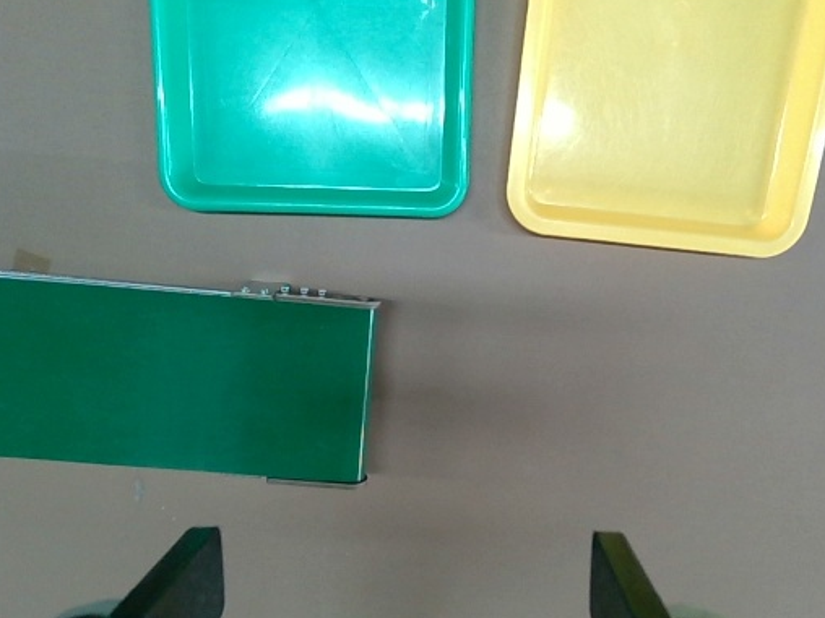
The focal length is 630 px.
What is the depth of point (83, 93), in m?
0.518
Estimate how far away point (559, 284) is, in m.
0.569
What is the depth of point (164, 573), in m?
0.126
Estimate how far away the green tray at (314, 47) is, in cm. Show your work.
Actual size ≈ 25.2 cm
Opposite edges: (155, 72), (470, 72)
Size in the image = 470 − 155 = 315 px
Depth = focal length × actual size / size in the image = 630 × 25.2 / 315 = 50.4 cm
